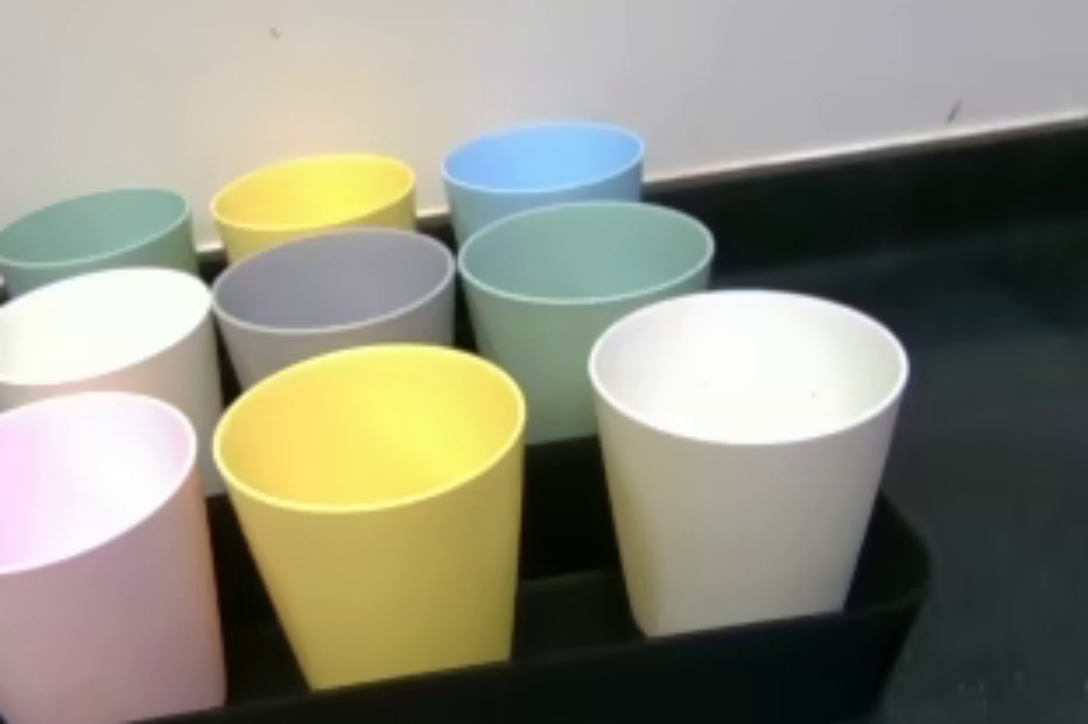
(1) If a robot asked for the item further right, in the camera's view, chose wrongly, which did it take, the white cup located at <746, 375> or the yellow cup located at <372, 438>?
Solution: The yellow cup
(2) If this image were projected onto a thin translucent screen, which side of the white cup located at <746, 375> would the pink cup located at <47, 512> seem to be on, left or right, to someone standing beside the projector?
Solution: Left
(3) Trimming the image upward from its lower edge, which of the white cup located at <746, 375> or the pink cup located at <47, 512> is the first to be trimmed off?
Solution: The pink cup
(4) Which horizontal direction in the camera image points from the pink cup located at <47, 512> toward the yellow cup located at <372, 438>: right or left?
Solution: Right
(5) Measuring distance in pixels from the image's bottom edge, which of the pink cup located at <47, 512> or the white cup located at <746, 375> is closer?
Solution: The pink cup
